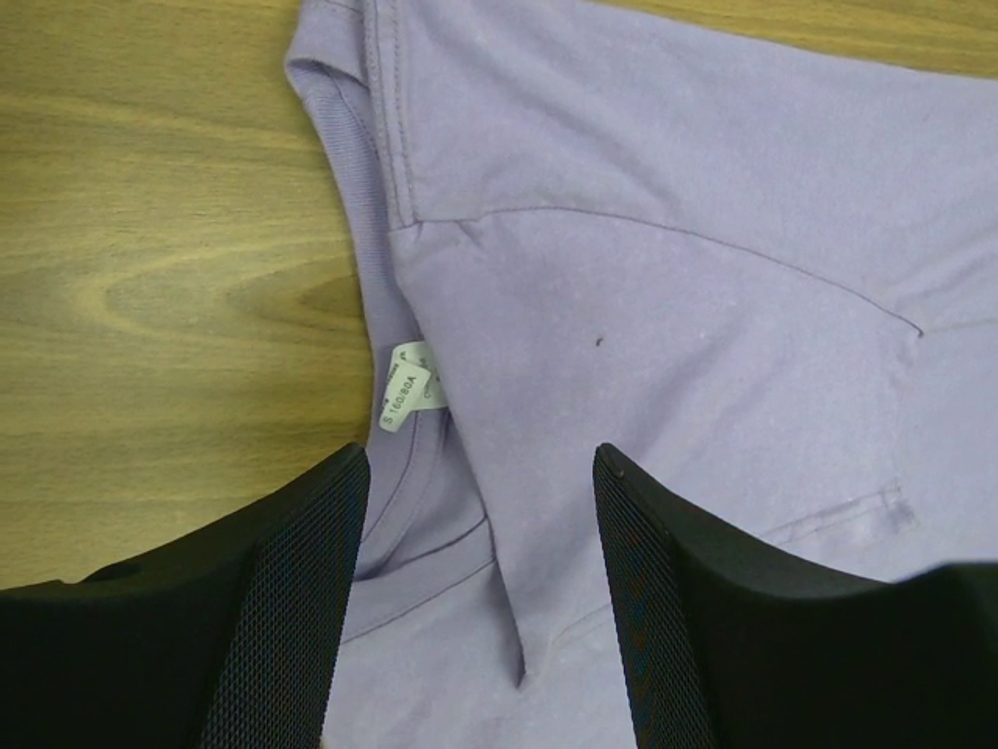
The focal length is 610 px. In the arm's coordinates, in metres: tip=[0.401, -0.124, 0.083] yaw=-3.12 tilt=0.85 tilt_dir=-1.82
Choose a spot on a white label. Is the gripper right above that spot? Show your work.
White label: pixel (409, 392)
Going straight down, the gripper lands at: (428, 412)
Gap right in the image ≈ -0.007 m
Gap up in the image ≈ 0.007 m
Image right, in the arm's axes = (cos(yaw), sin(yaw)) = (cos(-3.12), sin(-3.12)) = (-1.000, -0.022)
Image up, in the arm's axes = (-sin(yaw), cos(yaw)) = (0.022, -1.000)
Move = gap right · image right + gap up · image up = -0.007 · (-1.000, -0.022) + 0.007 · (0.022, -1.000) = (0.007, -0.007) m
Goal = tip + move = (0.401, -0.124) + (0.007, -0.007) = (0.408, -0.131) m
Length of the move = √(0.007² + (-0.007)²) = 0.010 m
Lined up (within 0.02 m)? 0.010 < 0.02, so yes
